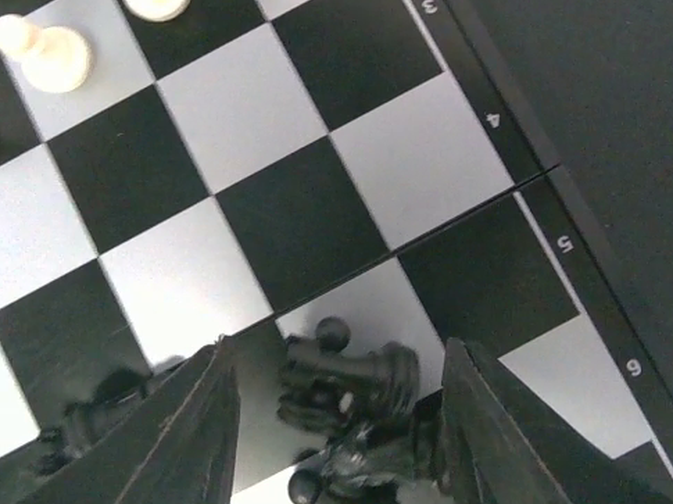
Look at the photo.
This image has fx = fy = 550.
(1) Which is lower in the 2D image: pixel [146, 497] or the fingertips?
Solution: pixel [146, 497]
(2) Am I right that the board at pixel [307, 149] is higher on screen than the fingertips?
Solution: yes
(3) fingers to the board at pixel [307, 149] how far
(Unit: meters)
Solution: approx. 0.054 m
